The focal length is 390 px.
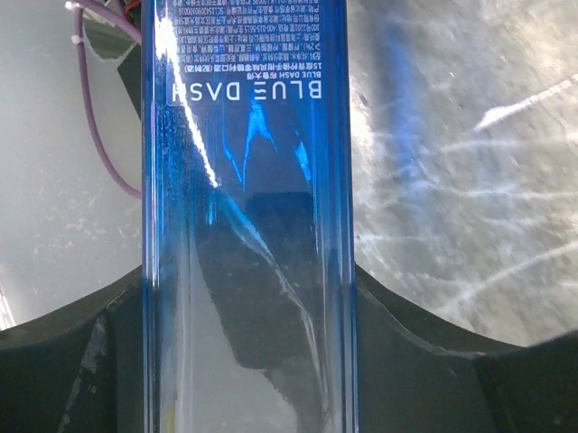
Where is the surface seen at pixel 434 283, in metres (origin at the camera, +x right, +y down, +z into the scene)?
(0.092, 0.042, 0.252)

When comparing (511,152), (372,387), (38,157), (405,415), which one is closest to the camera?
(405,415)

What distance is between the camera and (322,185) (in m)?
0.108

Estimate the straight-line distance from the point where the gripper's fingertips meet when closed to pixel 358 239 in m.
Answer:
0.138

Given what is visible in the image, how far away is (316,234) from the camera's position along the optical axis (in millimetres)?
107

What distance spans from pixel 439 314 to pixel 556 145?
0.117 metres

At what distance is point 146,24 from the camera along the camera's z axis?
10.8 centimetres

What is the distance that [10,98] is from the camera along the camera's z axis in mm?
452

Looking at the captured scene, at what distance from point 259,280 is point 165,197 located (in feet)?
0.112

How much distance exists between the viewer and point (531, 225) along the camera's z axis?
22.3cm

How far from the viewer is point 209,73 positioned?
106 millimetres

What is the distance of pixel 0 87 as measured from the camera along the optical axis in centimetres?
46.1

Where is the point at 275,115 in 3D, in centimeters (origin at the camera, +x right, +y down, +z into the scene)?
(-0.4, -2.8, 10.7)

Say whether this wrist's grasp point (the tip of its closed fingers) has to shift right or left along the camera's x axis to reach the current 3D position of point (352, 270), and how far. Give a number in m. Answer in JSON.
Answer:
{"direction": "right", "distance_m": 0.031}

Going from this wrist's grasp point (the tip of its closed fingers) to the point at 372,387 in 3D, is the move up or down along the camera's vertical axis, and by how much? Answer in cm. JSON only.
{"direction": "down", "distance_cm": 2.3}

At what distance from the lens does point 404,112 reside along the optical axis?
247 millimetres

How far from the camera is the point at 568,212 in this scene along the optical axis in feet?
0.702

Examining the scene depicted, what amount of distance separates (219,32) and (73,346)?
0.284ft

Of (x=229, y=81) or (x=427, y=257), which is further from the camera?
(x=427, y=257)

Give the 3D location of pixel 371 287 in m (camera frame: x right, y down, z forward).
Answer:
(0.022, 0.019, 0.108)

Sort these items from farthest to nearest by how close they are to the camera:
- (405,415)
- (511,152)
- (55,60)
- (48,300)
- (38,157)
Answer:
(48,300) → (38,157) → (55,60) → (511,152) → (405,415)

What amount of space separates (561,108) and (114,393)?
0.239 meters

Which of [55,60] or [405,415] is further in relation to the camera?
[55,60]

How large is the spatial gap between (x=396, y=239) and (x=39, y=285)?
17.62 inches

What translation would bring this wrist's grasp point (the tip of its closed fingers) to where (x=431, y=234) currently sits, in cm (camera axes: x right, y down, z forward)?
(10.2, -0.7, 10.0)

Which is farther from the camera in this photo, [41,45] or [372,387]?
[41,45]

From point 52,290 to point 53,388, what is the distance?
47.1 cm
